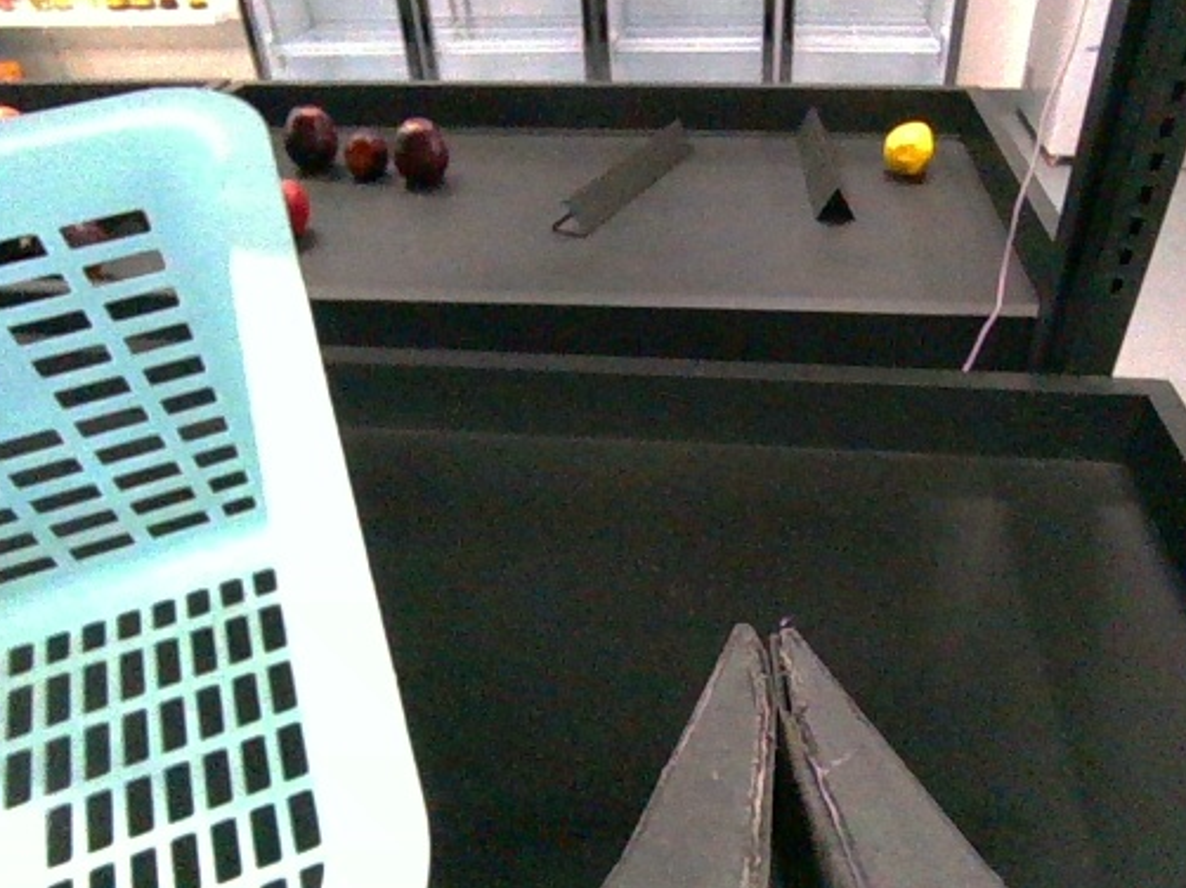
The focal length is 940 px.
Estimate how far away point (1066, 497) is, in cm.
75.7
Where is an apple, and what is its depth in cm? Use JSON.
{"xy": [421, 154], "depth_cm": 125.1}
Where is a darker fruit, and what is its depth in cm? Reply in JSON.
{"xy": [365, 149], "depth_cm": 128.5}
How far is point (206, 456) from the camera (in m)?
0.378
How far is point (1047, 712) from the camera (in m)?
0.587
